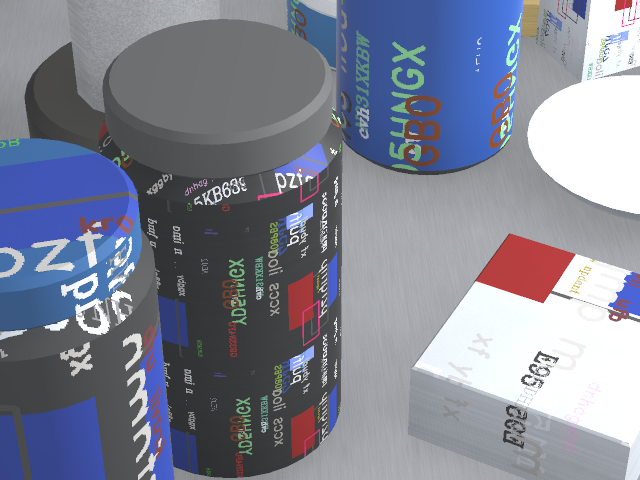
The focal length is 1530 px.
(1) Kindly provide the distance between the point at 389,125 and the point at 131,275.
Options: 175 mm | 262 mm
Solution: 262 mm
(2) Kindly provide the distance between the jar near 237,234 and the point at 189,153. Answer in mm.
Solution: 28 mm
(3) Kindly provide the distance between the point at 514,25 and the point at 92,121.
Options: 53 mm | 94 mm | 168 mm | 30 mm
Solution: 168 mm
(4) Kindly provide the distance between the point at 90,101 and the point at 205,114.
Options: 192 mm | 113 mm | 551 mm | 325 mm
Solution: 192 mm
